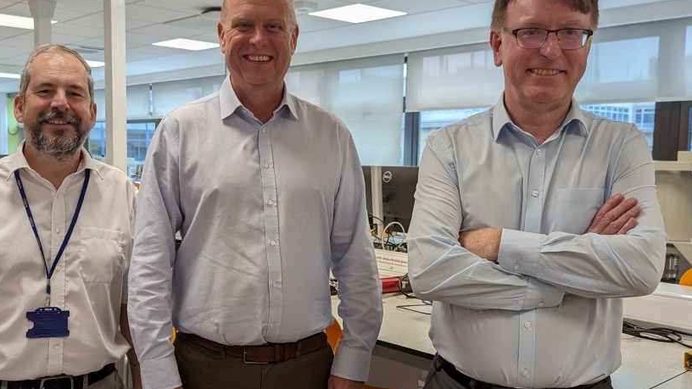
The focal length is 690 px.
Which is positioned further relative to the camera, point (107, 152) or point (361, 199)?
point (107, 152)

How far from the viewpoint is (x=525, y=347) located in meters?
1.46

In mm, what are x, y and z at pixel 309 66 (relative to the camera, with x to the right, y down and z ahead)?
(-537, -1873, 10254)

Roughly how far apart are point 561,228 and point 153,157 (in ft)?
3.08

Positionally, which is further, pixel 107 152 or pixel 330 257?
pixel 107 152

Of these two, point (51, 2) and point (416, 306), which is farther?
point (51, 2)

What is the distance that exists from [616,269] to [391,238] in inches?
112

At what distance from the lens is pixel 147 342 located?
152 cm

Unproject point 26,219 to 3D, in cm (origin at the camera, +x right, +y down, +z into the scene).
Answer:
(-75, 6, 158)

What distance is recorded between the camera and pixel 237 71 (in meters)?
1.64

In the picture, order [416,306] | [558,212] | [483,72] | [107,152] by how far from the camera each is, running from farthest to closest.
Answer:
[483,72], [107,152], [416,306], [558,212]

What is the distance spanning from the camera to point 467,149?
1614mm

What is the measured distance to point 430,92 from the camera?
29.4 ft

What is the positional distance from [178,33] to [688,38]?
17.8 ft

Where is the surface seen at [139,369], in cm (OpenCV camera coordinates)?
(-50, 43, 164)

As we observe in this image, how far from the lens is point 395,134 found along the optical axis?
30.8 ft

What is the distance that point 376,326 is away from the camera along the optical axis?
5.76 feet

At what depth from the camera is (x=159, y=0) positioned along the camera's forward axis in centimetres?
654

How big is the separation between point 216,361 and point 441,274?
0.55 m

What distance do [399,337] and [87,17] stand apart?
20.9ft

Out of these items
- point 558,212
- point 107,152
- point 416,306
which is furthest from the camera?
point 107,152

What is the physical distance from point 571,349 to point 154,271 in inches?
36.0

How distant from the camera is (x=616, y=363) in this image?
1.53 m
